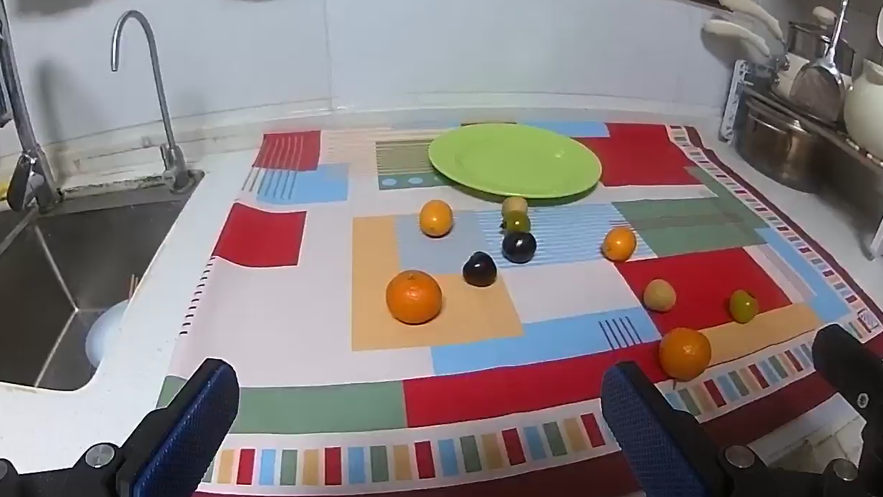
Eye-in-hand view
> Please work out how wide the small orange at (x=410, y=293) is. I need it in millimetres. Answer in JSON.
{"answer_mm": 41}
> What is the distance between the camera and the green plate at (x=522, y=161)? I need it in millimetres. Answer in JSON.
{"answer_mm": 560}
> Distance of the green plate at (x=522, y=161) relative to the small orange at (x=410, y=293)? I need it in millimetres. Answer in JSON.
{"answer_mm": 315}
